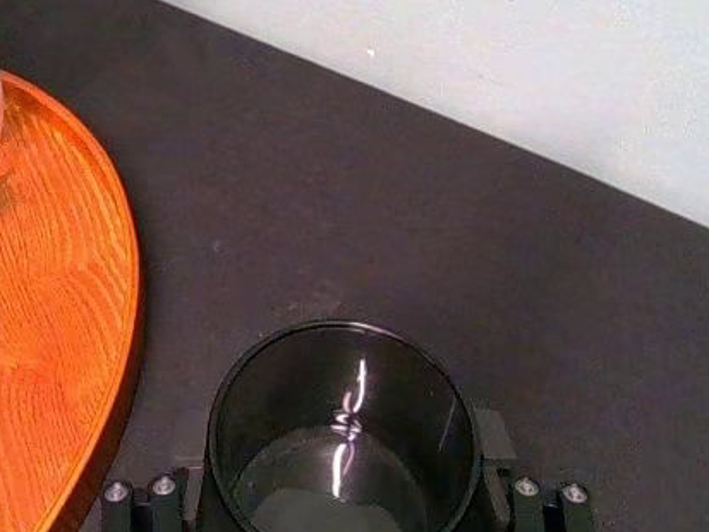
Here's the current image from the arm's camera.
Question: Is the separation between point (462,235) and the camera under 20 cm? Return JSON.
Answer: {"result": false}

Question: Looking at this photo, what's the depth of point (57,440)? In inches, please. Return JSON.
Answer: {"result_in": 8.3}

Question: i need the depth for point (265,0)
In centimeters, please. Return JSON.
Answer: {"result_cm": 35.7}

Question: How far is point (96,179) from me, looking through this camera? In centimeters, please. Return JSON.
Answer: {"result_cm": 28.6}

